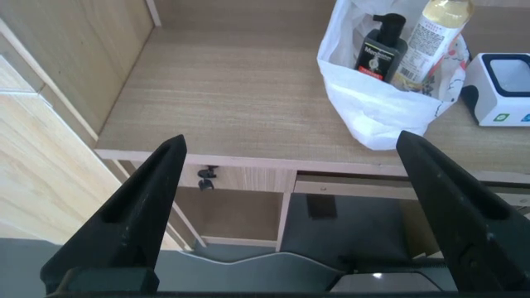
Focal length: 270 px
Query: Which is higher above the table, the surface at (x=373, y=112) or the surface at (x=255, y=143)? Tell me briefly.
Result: The one that's higher is the surface at (x=373, y=112).
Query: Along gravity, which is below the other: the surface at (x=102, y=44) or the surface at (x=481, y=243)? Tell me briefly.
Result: The one that's lower is the surface at (x=102, y=44).
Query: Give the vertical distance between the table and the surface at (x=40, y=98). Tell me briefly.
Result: The surface at (x=40, y=98) is 99 mm above the table.
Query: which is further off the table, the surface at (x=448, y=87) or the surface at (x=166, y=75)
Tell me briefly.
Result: Of the surface at (x=448, y=87) and the surface at (x=166, y=75), the surface at (x=448, y=87) is higher.
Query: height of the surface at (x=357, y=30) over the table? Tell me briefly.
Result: Measured up from the table, the surface at (x=357, y=30) is at 18 mm.
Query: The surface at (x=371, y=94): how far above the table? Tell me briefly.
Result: The surface at (x=371, y=94) is 79 mm above the table.
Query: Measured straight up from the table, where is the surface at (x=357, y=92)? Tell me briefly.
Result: Relative to the table, the height of the surface at (x=357, y=92) is 77 mm.
